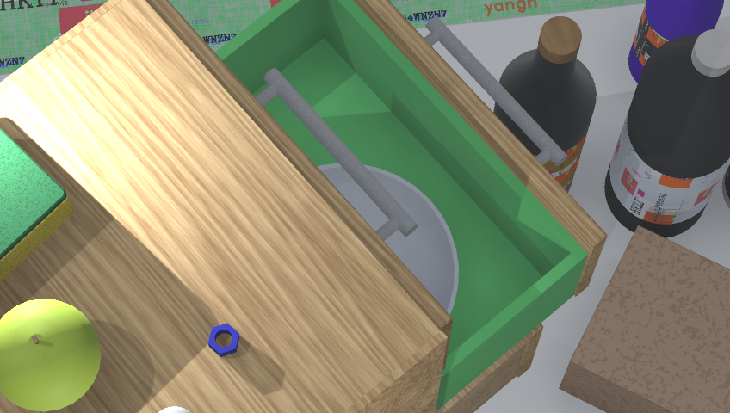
Comparing the bottle at (x=673, y=137) and the spot at pixel (x=366, y=249), the smaller distance from the camera belongs to the spot at pixel (x=366, y=249).
The difference in camera distance, the spot at pixel (x=555, y=114) minus the spot at pixel (x=231, y=185), is 0.35m.
Seen from the camera, the spot at pixel (x=412, y=21) lies at a depth of 2.54m.
The nut at (x=222, y=330) lies at roughly 1.21m from the camera.
